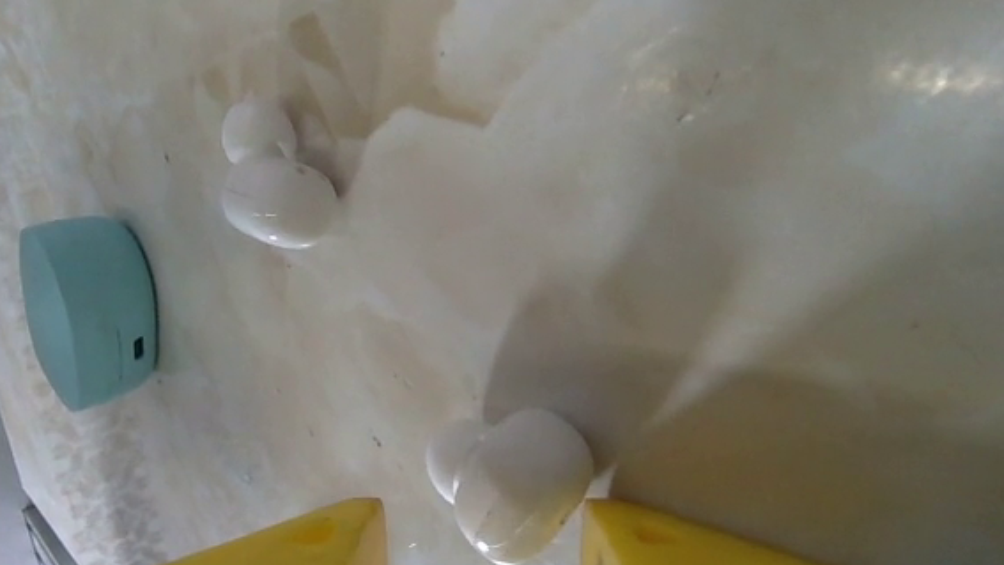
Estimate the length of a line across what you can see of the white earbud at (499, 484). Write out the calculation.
Physical span ≈ 1.9 cm
Opposite edges: (454, 513), (579, 436)
Span in pixels = √((579 - 454)² + (513 - 436)²) = 147 px
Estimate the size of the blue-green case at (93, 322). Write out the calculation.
Physical span ≈ 5.3 cm
Opposite edges: (76, 219), (107, 400)
Span in pixels = √((107 - 76)² + (400 - 219)²) = 184 px
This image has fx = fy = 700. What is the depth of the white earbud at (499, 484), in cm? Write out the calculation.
Distance = focal length × physical span / span in pixels = 700 × 1.9 / 147 = 9.0 cm
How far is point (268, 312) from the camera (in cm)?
14.8
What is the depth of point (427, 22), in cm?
9.1
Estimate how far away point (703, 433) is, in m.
0.08
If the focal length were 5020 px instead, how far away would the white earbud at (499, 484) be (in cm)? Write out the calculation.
Distance = focal length × physical span / span in pixels = 5020 × 1.9 / 147 = 64.9 cm
